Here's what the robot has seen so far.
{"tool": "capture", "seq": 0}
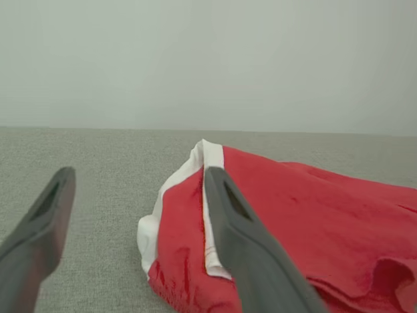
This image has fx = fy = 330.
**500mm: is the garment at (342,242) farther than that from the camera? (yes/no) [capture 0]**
no

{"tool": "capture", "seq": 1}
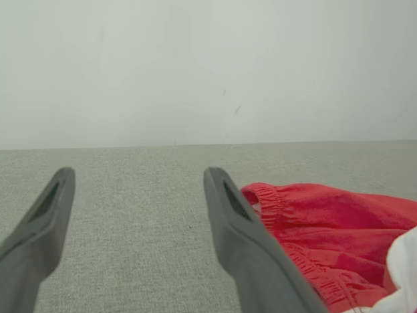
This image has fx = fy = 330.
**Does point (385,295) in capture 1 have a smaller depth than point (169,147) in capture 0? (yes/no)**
yes

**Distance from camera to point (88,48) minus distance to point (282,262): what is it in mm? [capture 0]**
432

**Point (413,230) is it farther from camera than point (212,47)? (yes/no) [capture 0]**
no

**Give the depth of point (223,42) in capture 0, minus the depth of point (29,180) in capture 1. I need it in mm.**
251

